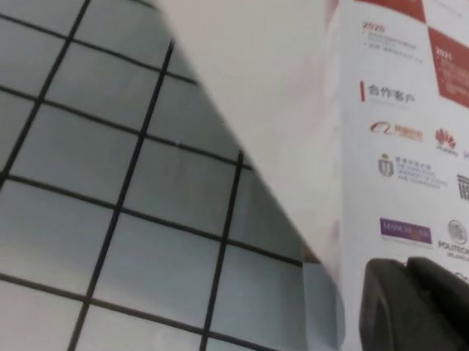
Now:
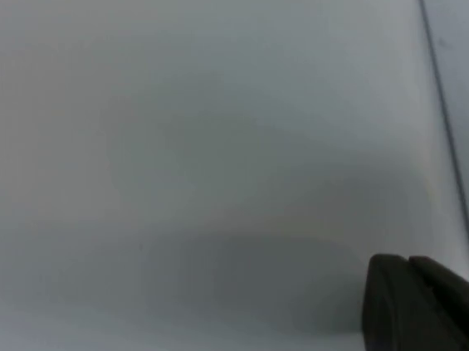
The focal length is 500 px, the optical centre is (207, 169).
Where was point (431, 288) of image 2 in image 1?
on the gripper
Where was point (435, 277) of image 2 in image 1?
on the gripper
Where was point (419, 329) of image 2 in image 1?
on the gripper
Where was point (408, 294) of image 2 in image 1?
on the gripper
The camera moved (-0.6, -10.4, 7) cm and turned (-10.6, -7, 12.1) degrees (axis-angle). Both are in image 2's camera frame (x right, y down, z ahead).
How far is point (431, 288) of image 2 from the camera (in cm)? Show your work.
Match in image 1: it moves with the camera, so can't triangulate
Depth ≈ 9.5 cm
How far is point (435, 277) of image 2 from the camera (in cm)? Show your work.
Match in image 1: it moves with the camera, so can't triangulate
Depth ≈ 9.9 cm
